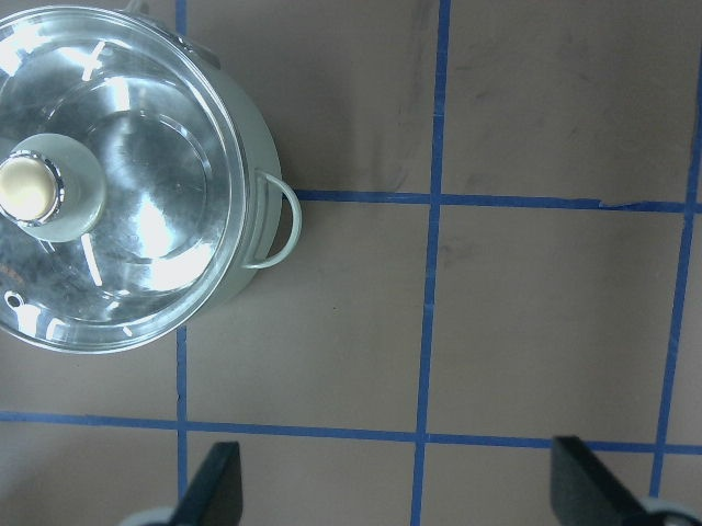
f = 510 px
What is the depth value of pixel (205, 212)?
40cm
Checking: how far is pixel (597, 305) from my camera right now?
48cm
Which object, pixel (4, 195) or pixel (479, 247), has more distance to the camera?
pixel (479, 247)
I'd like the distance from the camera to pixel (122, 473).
52cm
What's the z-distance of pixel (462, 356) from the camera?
49cm
